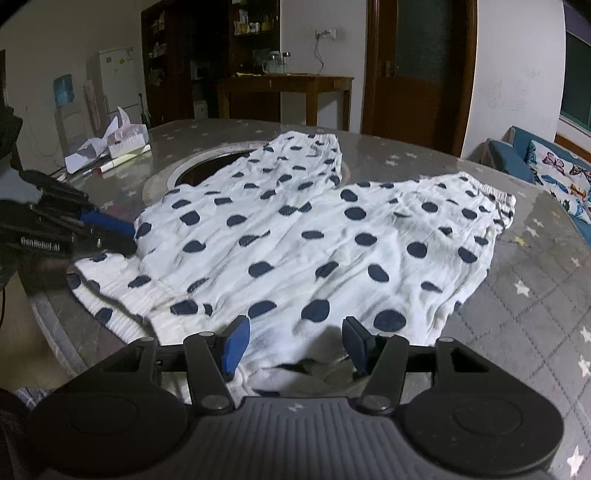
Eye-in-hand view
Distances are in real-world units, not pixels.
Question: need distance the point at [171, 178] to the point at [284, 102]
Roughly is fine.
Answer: 2.3 m

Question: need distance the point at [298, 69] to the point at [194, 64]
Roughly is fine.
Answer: 2.1 m

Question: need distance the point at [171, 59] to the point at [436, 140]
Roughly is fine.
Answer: 3.3 m

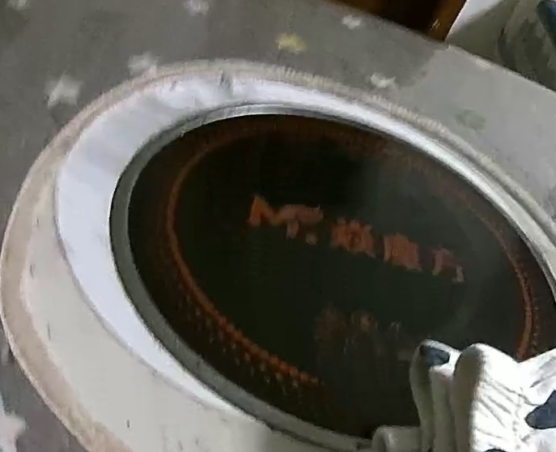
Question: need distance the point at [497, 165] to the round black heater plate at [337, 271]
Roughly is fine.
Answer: 0.2 m

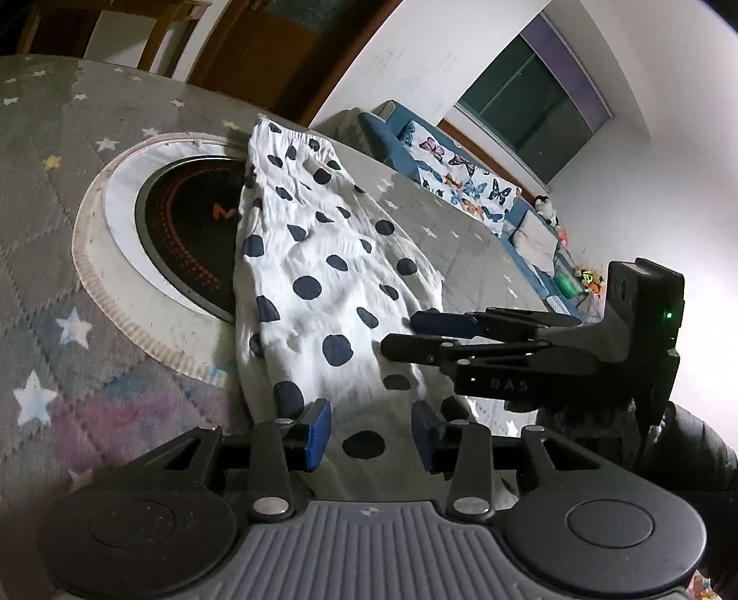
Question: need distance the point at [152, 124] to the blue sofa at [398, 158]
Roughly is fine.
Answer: 1.3 m

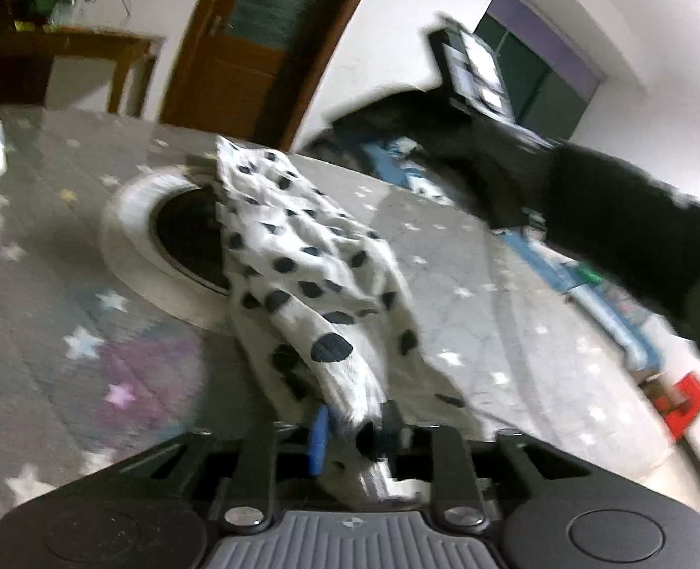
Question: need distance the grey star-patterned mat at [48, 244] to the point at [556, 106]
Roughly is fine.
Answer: 4.1 m

